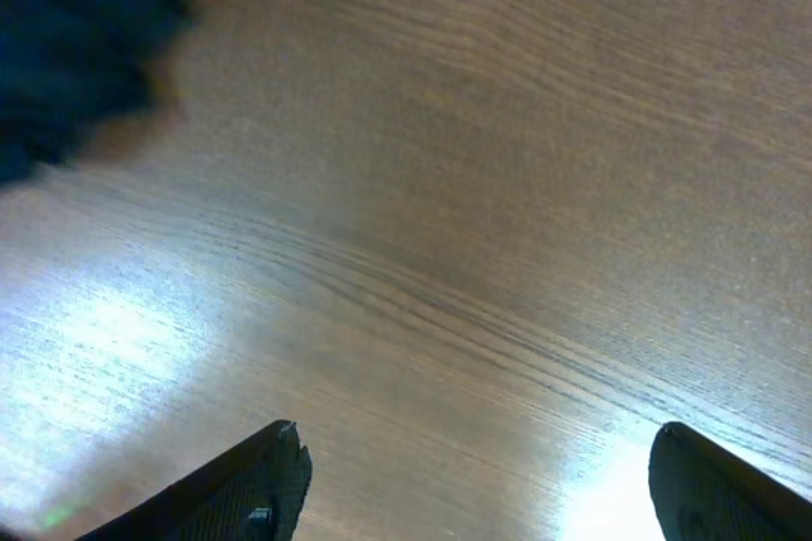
wrist camera: gripper needs up or down to point at the dark fabric at (78, 44)? Answer in a sentence. The gripper should go up.
How far forward along the gripper's axis does the dark fabric at (78, 44) sit relative to the gripper's fingertips? Answer in cm. Tell me briefly. Close to 27.8 centimeters.
sideways move needed to align with the dark fabric at (78, 44)? Answer in cm. Tell me briefly. Close to 26.4 centimeters left.
